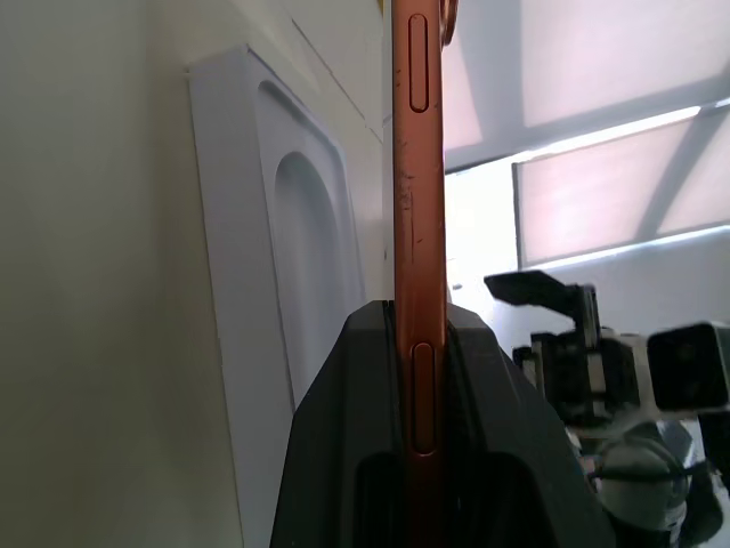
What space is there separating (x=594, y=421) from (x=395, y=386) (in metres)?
0.223

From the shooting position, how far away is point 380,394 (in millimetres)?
62

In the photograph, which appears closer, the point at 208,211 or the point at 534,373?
the point at 208,211

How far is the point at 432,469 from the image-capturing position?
6.9 centimetres

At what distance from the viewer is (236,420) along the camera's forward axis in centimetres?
14.5

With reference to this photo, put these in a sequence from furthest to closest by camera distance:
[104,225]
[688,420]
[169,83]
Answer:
[688,420]
[169,83]
[104,225]

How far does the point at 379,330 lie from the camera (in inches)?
3.02

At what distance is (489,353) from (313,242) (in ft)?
0.563

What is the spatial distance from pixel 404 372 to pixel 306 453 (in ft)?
0.066

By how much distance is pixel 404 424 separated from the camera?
70 millimetres

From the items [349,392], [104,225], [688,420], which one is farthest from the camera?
[688,420]

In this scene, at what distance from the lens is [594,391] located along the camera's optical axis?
23.9cm

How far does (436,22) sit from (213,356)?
115 millimetres

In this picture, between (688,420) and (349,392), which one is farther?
(688,420)

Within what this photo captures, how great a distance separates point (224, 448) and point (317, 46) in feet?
0.947

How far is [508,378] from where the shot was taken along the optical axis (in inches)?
2.60

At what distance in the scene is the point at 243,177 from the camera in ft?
0.548

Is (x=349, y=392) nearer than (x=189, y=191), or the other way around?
(x=349, y=392)

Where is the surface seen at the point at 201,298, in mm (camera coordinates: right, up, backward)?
(-54, -7, -146)

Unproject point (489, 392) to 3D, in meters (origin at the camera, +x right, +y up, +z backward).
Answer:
(0.017, -0.016, -0.063)

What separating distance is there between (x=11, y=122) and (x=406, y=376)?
9.6 centimetres

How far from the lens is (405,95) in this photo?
0.264ft

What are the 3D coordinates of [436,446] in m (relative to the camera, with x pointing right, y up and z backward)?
(0.011, -0.026, -0.069)
